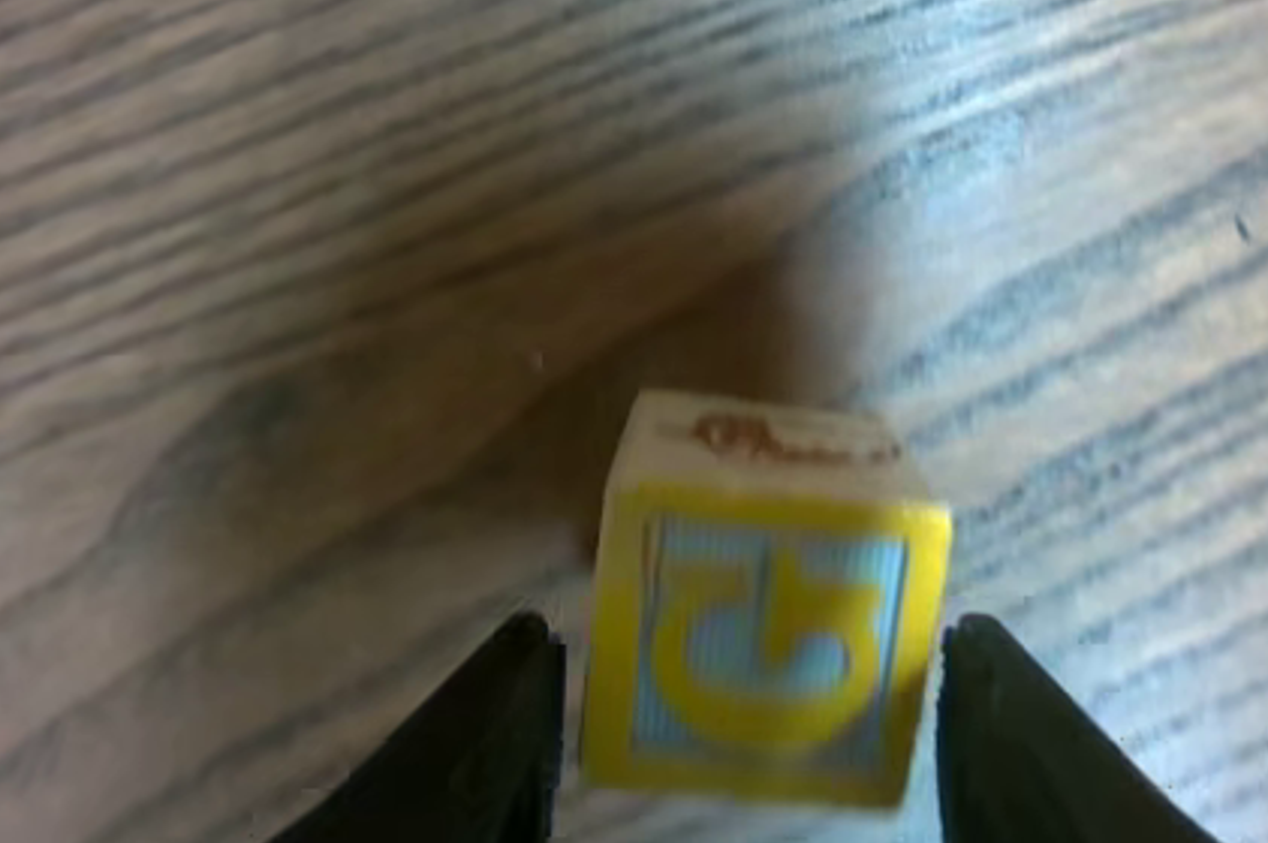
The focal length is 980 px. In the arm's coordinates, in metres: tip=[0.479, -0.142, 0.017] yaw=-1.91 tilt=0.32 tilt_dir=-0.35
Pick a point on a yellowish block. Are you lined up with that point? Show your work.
Yellowish block: at (772, 564)
Where the gripper would land: (729, 667)
Error right in the image ≈ 0.004 m
Error up in the image ≈ 0.015 m
Image right, in the arm's axes = (cos(yaw), sin(yaw)) = (cos(-1.91), sin(-1.91)) = (-0.333, -0.943)
Image up, in the arm's axes = (-sin(yaw), cos(yaw)) = (0.943, -0.333)
Move = error right × image right + error up × image up = 0.004 × (-0.333, -0.943) + 0.015 × (0.943, -0.333) = (0.013, -0.009) m
Target = tip + move = (0.479, -0.142) + (0.013, -0.009) = (0.492, -0.151) m
Distance to move = √(0.013² + (-0.009)²) = 0.016 m
Lined up (within 0.02 m)? 0.016 < 0.02, so yes
